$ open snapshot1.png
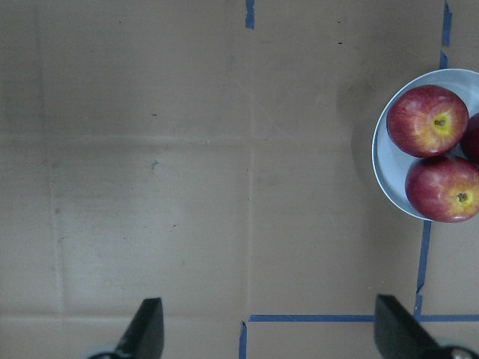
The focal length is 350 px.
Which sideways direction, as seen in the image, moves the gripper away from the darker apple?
left

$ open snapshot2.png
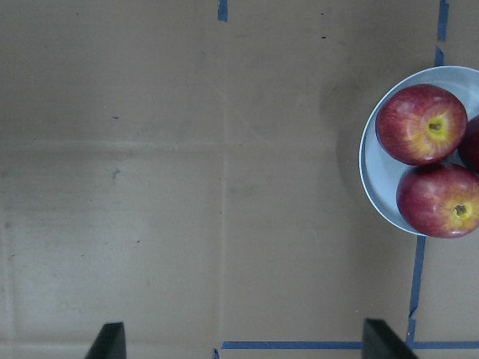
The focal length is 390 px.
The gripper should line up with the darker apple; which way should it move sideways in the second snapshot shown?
right

